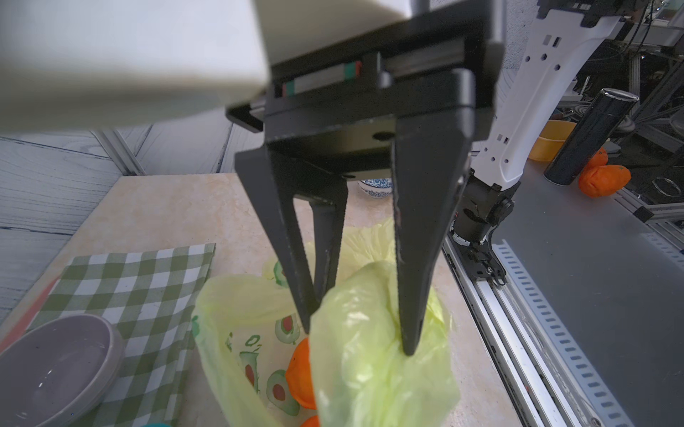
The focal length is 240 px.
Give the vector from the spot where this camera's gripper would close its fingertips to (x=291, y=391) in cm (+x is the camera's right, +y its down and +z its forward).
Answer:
(-6.7, 12.5, 17.6)

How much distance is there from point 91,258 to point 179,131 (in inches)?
12.07

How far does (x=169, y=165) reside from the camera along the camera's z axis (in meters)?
0.584

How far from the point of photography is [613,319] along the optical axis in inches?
15.60

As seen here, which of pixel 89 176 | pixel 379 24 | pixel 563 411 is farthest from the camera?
pixel 89 176

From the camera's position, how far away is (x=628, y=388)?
0.331 metres

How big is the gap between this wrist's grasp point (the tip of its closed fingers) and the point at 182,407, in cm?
31.2

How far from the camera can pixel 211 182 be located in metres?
0.556

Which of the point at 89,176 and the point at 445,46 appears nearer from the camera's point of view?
the point at 445,46

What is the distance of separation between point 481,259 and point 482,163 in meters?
0.168

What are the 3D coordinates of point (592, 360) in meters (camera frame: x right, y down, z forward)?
(0.359, 0.185, 0.353)

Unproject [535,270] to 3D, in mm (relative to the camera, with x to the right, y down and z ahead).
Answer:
(350, 78, 451)

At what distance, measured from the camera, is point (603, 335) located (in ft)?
1.239

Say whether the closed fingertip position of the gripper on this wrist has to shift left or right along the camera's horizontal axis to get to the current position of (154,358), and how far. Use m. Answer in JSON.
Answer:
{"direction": "left", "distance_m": 0.254}

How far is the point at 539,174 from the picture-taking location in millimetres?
665

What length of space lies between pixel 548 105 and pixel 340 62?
35.2cm

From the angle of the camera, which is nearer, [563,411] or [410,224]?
[410,224]

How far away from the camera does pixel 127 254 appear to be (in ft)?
1.275

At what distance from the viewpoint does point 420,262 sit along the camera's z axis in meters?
0.074

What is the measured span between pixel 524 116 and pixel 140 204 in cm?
69.6

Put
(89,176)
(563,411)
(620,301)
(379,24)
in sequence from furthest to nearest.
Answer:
(89,176), (620,301), (563,411), (379,24)

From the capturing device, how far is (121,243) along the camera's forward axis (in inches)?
16.88

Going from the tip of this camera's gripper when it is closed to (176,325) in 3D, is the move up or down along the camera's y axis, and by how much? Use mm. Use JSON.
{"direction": "down", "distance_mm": 76}

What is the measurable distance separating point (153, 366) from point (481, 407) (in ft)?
1.388

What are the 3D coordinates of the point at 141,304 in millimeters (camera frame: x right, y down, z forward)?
(-309, 107, 352)

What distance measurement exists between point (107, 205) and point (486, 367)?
74.1 cm

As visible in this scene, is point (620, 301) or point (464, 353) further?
point (620, 301)
